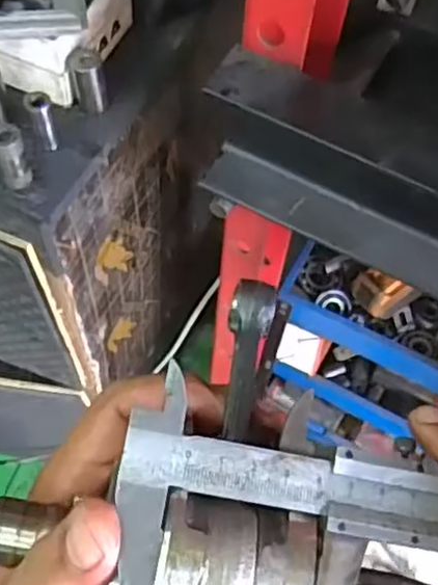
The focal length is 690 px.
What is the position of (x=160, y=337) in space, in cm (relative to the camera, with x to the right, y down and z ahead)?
(-10.0, 7.6, 117.2)

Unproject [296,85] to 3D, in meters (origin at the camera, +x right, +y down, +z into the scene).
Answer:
(0.057, -0.153, 0.509)

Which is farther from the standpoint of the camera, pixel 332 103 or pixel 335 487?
pixel 332 103

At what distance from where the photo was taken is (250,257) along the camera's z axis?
758 mm

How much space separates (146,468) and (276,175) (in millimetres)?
439

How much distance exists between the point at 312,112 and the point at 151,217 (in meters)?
0.394

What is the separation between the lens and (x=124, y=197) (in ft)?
2.460

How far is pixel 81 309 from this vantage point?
77.8cm

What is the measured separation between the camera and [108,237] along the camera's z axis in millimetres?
755

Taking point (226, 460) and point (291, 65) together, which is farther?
point (291, 65)

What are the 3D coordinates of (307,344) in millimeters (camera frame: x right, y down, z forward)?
(146, 85, 1124)

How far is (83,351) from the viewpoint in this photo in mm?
858

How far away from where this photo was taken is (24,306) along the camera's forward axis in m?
0.737

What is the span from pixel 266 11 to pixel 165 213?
44.6cm

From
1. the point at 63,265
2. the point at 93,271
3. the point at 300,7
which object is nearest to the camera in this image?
the point at 300,7

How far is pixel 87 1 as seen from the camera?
2.048ft

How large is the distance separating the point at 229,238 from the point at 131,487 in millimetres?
581

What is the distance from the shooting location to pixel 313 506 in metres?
0.201

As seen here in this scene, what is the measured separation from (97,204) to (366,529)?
54.4cm

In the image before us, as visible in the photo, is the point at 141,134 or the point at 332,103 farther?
the point at 141,134

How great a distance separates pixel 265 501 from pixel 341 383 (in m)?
0.996

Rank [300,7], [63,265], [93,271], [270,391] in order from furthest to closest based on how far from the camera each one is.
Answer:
[270,391] → [93,271] → [63,265] → [300,7]

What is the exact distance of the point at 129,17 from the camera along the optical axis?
703 millimetres
